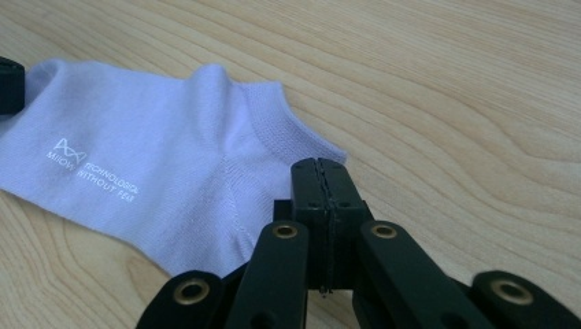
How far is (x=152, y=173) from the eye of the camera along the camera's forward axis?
0.11 m

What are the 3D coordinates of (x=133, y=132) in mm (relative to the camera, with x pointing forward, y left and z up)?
(139, 73, 15)

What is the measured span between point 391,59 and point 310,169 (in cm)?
8.6

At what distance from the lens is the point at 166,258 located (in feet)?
0.33

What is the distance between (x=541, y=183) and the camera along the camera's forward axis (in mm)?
107

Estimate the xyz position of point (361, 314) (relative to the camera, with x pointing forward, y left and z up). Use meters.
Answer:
(0.073, -0.018, -0.037)

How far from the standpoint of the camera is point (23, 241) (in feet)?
0.39

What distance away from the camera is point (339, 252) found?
2.98 inches

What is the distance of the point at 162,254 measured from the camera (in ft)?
0.35

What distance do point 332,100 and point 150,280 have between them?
0.10 meters

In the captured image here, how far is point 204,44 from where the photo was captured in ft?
0.55

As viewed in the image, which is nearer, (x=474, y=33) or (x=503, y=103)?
(x=503, y=103)

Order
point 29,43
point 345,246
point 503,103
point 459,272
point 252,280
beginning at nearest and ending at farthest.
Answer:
1. point 252,280
2. point 345,246
3. point 459,272
4. point 503,103
5. point 29,43

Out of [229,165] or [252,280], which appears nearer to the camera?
[252,280]

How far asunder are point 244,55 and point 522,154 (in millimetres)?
134

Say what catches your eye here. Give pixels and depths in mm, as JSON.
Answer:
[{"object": "sock", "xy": [150, 170], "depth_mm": 109}]

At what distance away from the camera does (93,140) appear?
0.14m

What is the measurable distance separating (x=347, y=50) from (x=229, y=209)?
106mm
